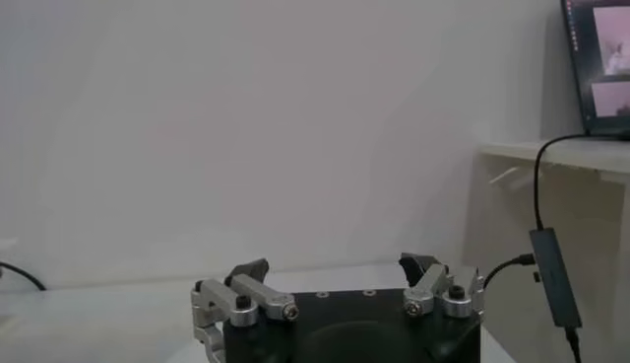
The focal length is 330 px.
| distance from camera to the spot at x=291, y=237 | 62.0 centimeters |
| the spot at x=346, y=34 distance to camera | 54.6 centimeters |
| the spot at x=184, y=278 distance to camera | 62.9 centimeters |
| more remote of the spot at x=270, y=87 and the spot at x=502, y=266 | the spot at x=270, y=87 |
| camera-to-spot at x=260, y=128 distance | 57.5 centimeters |
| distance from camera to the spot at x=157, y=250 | 61.6 centimeters |
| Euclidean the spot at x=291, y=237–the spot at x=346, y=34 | 37.4 centimeters |
